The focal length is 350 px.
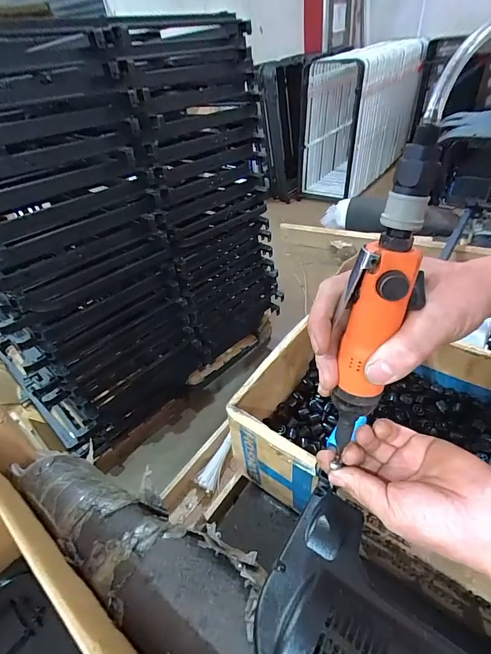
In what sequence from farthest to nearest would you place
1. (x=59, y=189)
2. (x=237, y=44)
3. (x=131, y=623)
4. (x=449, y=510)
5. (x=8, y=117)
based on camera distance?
1. (x=237, y=44)
2. (x=59, y=189)
3. (x=8, y=117)
4. (x=131, y=623)
5. (x=449, y=510)

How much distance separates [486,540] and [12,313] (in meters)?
1.12

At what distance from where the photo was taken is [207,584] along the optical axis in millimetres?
367

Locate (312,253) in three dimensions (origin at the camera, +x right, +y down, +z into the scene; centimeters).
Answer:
(20.2, -22.4, 107.4)

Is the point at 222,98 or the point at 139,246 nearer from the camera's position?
the point at 139,246

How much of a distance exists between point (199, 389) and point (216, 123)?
3.536 ft

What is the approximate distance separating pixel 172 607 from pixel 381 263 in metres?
0.37

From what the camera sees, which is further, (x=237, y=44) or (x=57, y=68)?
(x=237, y=44)

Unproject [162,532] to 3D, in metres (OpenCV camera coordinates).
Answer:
(-0.097, 0.239, 0.412)

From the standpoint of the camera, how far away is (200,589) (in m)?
0.36

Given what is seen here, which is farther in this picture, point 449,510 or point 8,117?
point 8,117

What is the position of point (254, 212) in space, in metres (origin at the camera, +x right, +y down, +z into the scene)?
(0.038, -0.488, 1.508)

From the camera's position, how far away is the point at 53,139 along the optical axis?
935 millimetres

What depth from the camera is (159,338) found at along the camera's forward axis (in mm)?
1430

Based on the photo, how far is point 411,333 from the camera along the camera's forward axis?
24.4cm

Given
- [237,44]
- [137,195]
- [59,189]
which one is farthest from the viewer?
[237,44]

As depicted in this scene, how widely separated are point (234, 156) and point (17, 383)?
4.707ft

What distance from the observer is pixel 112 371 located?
133.9cm

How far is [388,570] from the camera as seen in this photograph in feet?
1.60

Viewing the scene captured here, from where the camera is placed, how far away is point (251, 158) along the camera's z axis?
1.44m

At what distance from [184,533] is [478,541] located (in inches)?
11.83

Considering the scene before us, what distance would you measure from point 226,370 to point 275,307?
15.80 inches

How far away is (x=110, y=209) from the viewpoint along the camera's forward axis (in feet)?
3.49
